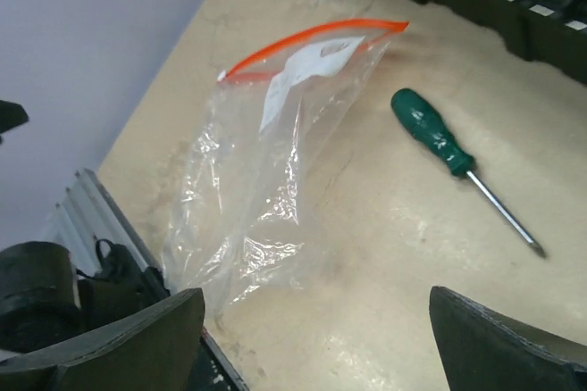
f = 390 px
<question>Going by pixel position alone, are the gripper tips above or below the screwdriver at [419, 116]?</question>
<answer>Below.</answer>
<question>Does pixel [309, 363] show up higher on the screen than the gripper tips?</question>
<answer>No.</answer>
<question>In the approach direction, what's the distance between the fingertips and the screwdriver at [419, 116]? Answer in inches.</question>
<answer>About 6.8 in.</answer>
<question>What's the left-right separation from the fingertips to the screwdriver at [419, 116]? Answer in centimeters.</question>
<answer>Right: 7.9 cm.</answer>
